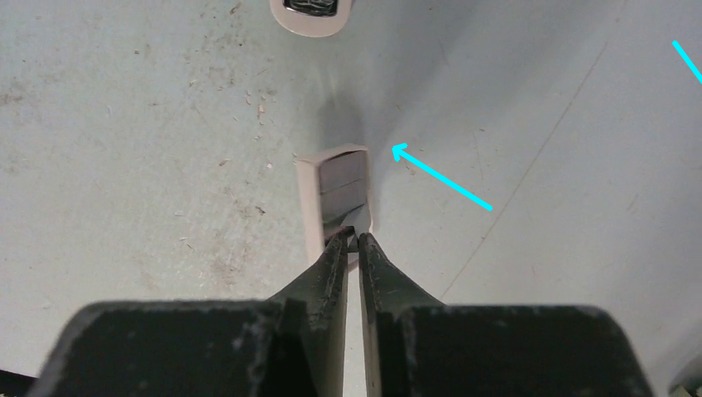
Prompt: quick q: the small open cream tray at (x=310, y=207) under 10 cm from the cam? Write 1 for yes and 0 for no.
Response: 0

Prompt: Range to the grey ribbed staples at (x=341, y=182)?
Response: About 15 cm

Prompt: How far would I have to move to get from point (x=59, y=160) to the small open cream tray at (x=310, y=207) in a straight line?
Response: About 11 cm

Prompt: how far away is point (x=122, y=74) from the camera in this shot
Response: About 14 cm

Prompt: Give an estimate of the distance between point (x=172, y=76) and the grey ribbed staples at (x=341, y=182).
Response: About 8 cm

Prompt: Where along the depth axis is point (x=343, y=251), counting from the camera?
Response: About 12 cm

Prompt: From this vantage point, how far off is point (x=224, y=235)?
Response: About 17 cm

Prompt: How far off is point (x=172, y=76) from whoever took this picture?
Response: About 14 cm

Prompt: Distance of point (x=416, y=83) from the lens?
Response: About 15 cm

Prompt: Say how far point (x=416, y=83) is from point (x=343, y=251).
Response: About 8 cm

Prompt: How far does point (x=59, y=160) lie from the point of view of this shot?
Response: About 15 cm

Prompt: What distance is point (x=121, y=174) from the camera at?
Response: About 16 cm

